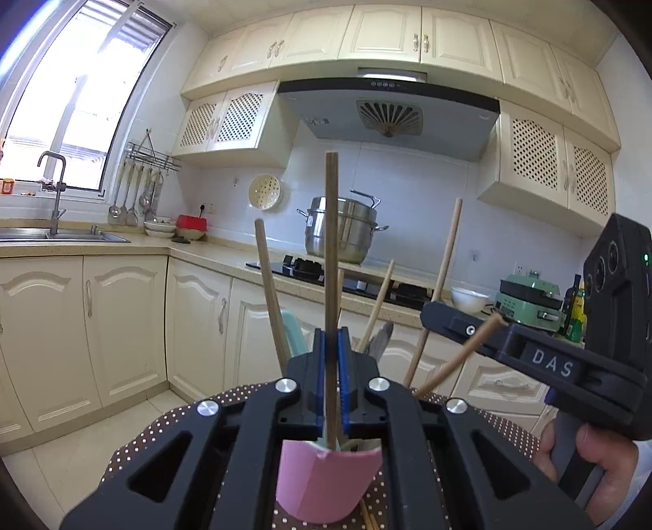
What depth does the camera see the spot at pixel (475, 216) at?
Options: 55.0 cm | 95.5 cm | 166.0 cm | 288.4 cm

95.5 cm

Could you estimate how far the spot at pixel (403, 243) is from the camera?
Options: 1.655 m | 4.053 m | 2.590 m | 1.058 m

1.058 m

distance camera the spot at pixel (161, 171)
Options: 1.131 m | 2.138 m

1.131 m

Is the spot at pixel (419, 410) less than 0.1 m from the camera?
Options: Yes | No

Yes

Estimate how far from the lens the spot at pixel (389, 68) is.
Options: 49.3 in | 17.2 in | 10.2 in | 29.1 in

29.1 in

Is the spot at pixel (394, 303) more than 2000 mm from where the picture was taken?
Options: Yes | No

No

